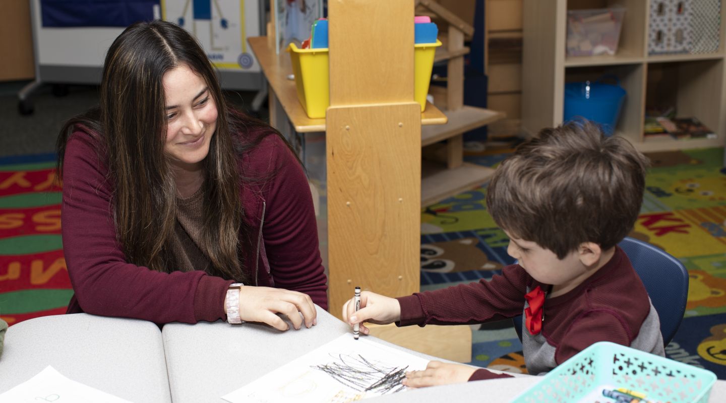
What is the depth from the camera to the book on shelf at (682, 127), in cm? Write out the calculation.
Edges: (656, 118), (716, 136)
Real size parallel to the image plane ≈ 33.6 cm
Size in pixels = sqrt((716 - 656)^2 + (136 - 118)^2) = 63 px
Focal length ≈ 740 px
Distance from the camera = focal length * real size / size in pixels = 740 * 33.6 / 63 = 394.7 cm
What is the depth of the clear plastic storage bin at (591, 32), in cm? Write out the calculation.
Edges: (566, 32), (621, 32)
Real size parallel to the image plane ≈ 28.6 cm
Size in pixels = 621 - 566 = 55 px
Distance from the camera = focal length * real size / size in pixels = 740 * 28.6 / 55 = 384.8 cm
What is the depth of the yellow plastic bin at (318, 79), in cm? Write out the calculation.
Edges: (288, 49), (441, 45)
Real size parallel to the image plane ≈ 38.5 cm
Size in pixels = sqrt((441 - 288)^2 + (49 - 45)^2) = 153 px
Distance from the camera = focal length * real size / size in pixels = 740 * 38.5 / 153 = 186.2 cm
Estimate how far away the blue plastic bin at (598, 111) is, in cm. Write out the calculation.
Edges: (563, 100), (625, 100)
Real size parallel to the image plane ≈ 31.7 cm
Size in pixels = 625 - 563 = 62 px
Distance from the camera = focal length * real size / size in pixels = 740 * 31.7 / 62 = 378.4 cm
